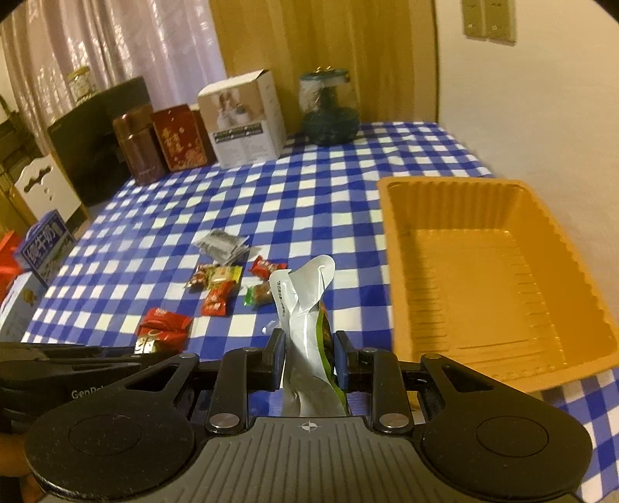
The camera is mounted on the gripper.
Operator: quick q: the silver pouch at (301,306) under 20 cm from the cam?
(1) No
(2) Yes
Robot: 2
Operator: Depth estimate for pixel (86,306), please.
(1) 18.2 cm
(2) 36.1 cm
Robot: 2
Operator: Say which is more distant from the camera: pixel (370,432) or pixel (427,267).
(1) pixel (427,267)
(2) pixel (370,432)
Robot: 1
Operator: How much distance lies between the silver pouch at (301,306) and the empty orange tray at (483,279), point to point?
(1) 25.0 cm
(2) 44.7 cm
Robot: 1
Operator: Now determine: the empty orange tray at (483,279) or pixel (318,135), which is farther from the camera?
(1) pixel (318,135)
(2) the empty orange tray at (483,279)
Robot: 1
